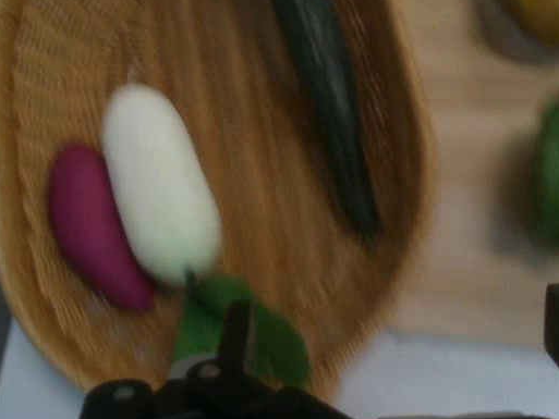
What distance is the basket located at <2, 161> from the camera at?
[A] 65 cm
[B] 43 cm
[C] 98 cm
B
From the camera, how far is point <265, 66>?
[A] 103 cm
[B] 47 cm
B
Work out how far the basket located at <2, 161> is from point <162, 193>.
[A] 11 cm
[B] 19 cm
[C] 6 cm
A
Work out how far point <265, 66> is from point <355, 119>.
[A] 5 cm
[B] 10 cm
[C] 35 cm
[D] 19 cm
B
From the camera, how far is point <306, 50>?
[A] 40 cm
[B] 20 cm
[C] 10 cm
A
